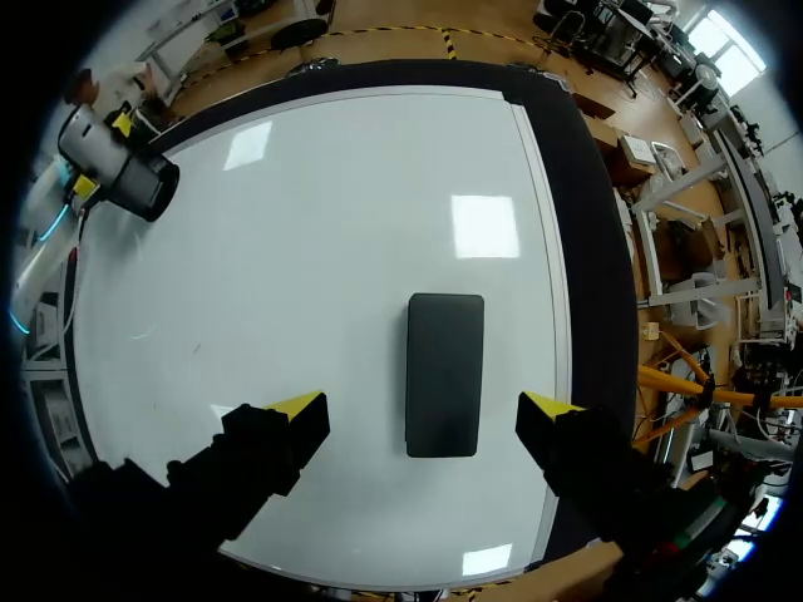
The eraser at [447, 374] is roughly 1.8 inches across.
